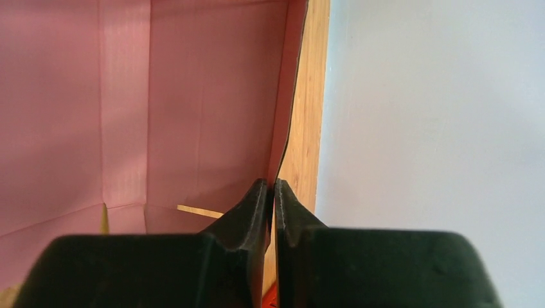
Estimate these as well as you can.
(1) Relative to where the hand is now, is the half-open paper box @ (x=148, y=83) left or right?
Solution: Left.
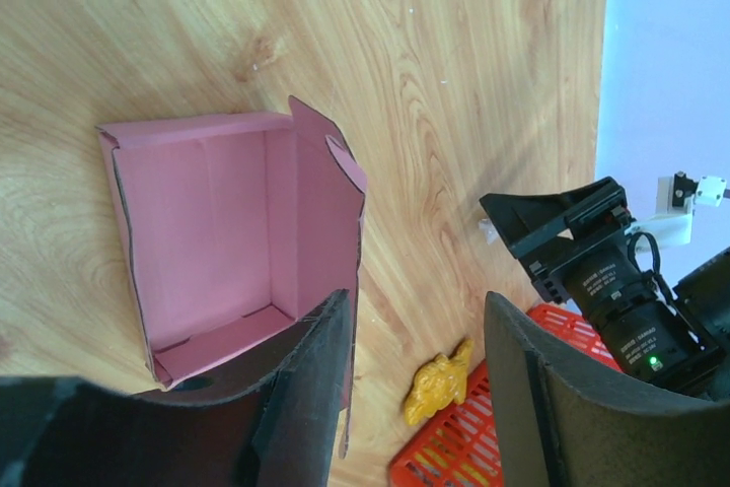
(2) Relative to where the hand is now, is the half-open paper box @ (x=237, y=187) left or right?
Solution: Left.
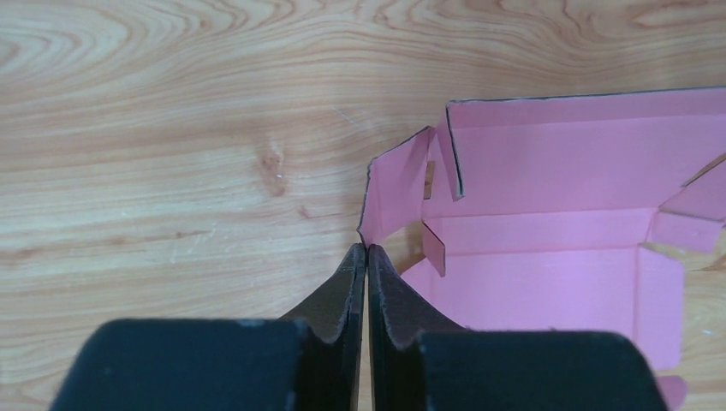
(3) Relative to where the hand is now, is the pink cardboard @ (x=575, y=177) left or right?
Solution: Right.
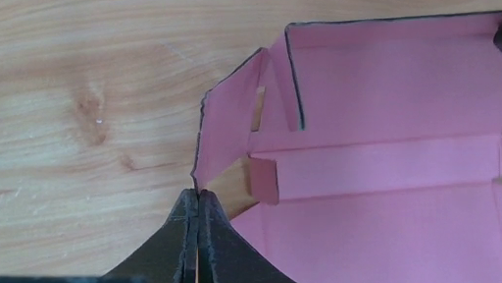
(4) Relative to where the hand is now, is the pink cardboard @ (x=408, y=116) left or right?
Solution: Right.
